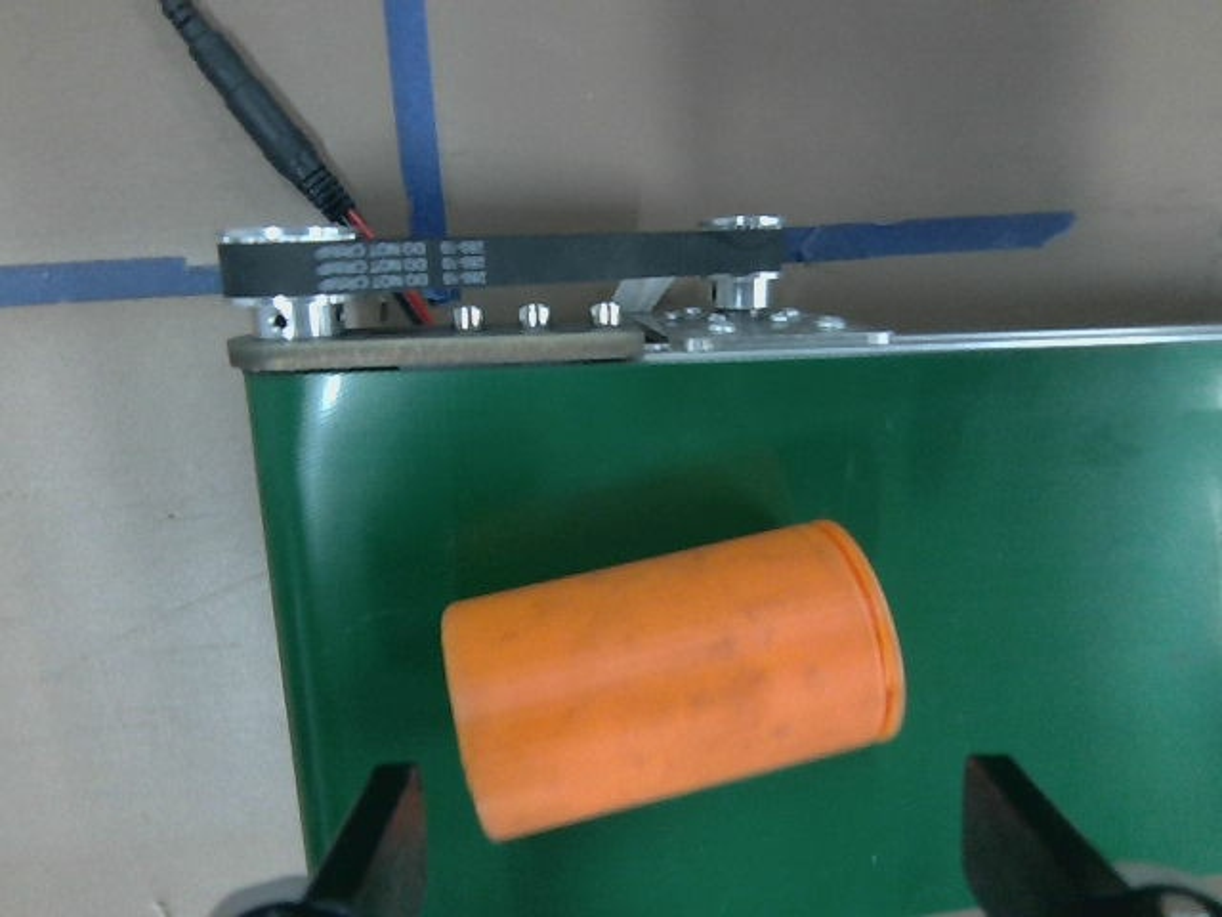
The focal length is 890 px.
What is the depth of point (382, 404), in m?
0.174
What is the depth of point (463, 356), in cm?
17.3
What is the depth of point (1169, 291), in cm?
27.5
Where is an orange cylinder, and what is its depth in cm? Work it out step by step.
Pixel: (671, 681)
Edge pixels: (454, 728), (895, 626)
Apparent span = sqrt((895 - 454)**2 + (728 - 626)**2) = 453 px
Physical span ~ 8.3 cm
Depth = focal length * physical span / apparent span = 890 * 8.3 / 453 = 16.3 cm
